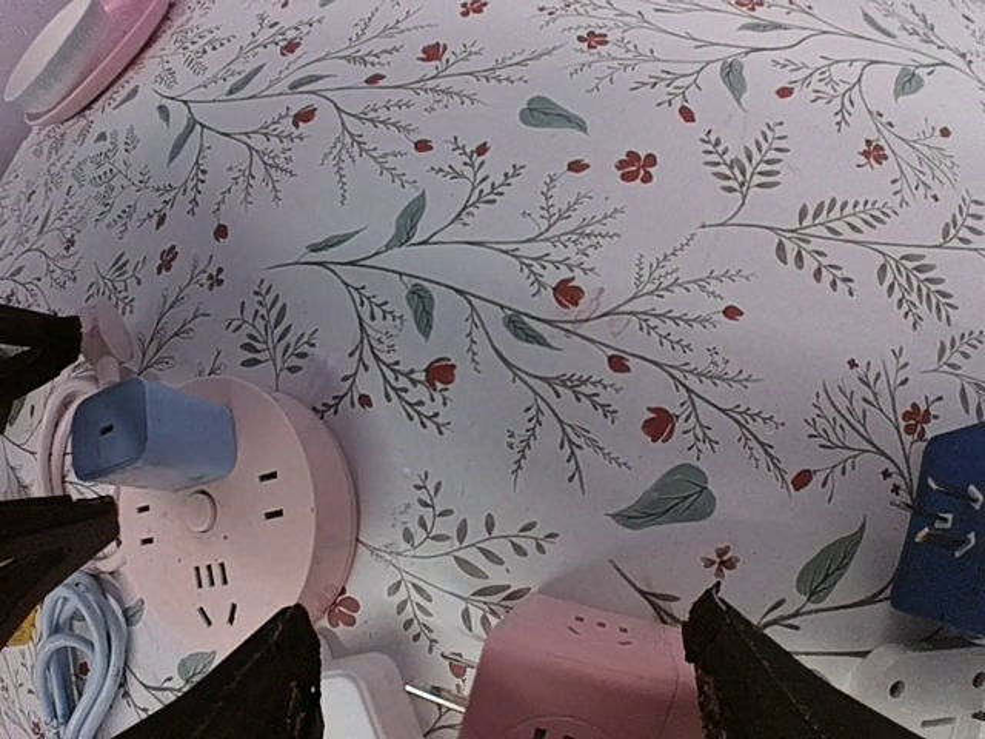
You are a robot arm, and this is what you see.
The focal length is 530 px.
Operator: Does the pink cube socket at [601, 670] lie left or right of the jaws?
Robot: Right.
